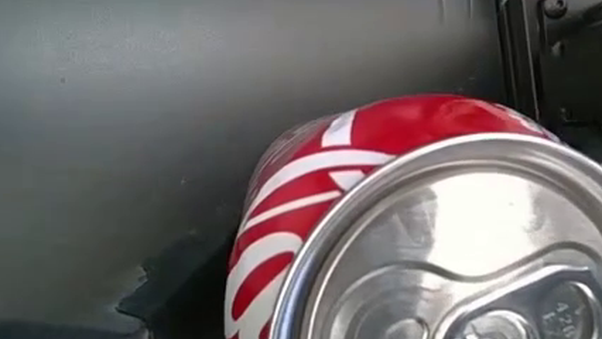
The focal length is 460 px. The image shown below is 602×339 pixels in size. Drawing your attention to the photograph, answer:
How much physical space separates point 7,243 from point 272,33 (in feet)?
0.393

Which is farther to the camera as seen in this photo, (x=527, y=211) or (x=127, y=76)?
(x=127, y=76)

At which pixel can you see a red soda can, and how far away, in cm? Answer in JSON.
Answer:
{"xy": [452, 263], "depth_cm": 6.1}

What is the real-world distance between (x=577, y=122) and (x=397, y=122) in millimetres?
109

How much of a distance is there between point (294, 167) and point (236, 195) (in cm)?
10.0

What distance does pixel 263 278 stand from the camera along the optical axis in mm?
68

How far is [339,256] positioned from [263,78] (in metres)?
0.117

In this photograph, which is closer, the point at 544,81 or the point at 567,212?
the point at 567,212

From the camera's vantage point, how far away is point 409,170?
6.1 centimetres

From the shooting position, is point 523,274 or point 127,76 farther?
point 127,76

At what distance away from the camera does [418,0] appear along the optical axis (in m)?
0.168

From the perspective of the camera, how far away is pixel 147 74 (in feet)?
0.548

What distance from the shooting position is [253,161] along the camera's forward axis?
6.81 inches

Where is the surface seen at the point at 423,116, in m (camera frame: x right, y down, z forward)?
(0.019, -0.008, 0.071)

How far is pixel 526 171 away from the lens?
0.061m

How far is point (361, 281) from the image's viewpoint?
0.062m

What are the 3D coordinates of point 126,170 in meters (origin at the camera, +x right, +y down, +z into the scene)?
(-0.062, 0.000, 0.171)

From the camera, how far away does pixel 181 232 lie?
17.5cm
